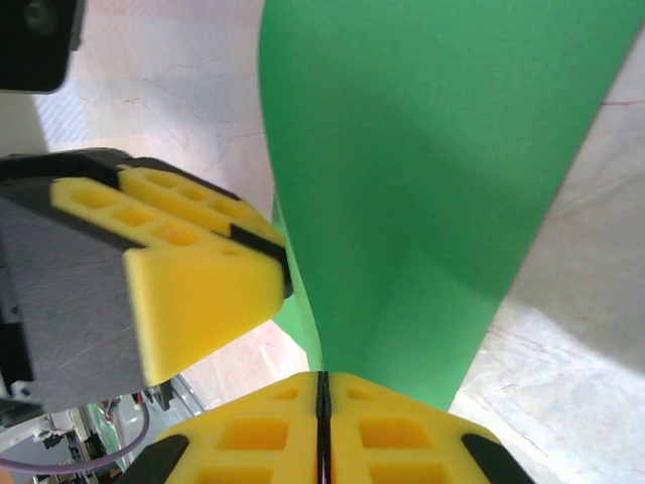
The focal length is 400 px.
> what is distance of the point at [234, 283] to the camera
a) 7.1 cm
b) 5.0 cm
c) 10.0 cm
c
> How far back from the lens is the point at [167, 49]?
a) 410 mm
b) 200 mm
b
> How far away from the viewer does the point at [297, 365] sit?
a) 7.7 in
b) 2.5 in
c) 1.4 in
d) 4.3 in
a
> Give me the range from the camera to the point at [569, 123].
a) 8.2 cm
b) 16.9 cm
a
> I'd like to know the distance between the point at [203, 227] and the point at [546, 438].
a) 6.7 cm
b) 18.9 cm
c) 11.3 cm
c
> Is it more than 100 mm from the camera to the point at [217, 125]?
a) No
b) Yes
b
